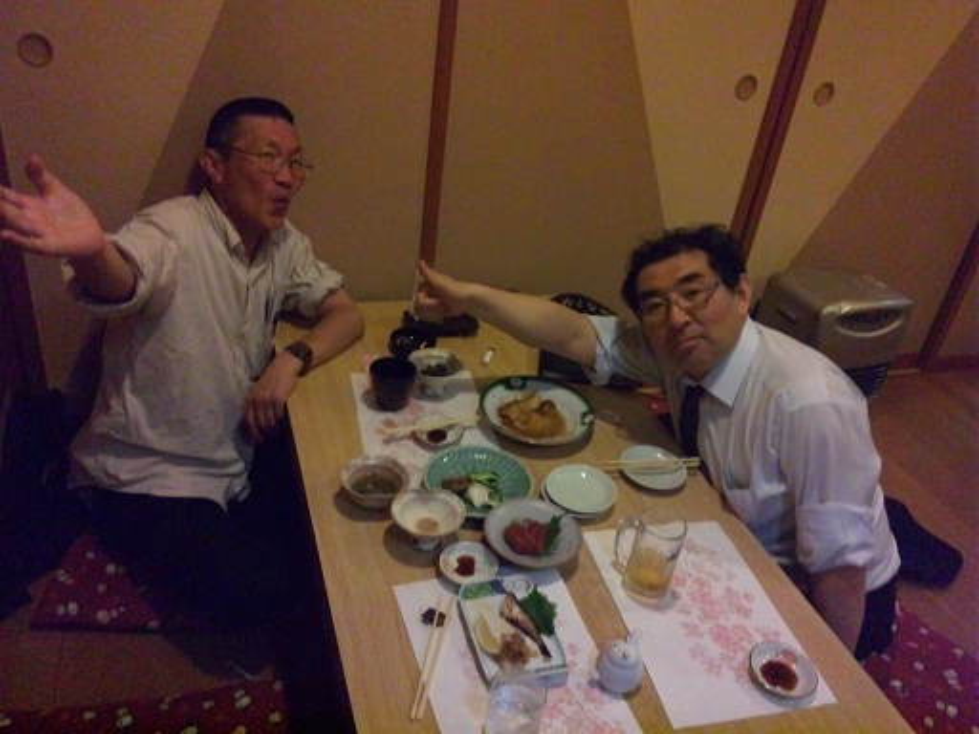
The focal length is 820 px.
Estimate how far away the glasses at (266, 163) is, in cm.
156.4
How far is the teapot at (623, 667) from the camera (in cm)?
114.2
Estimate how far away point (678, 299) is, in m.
1.319
